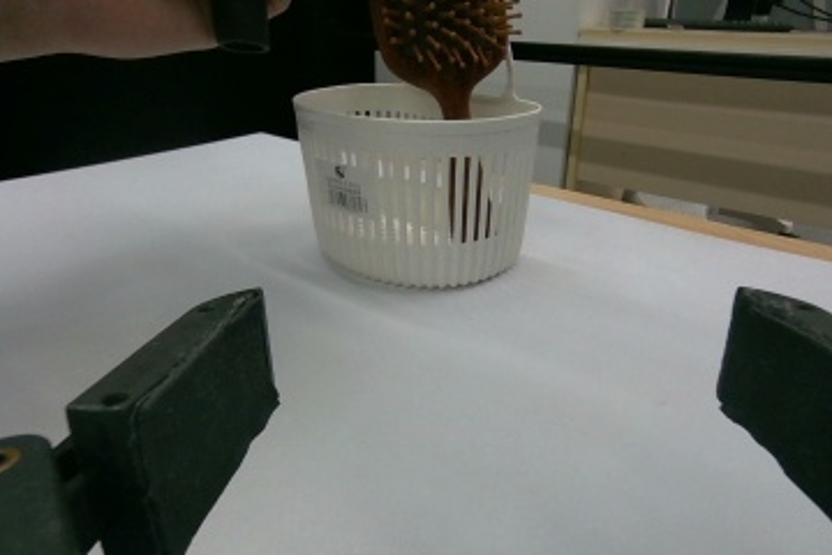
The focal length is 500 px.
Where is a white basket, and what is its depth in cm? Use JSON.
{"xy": [387, 156], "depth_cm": 26.6}
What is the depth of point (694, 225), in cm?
45.9
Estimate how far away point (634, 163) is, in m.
1.432
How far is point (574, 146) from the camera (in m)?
1.497
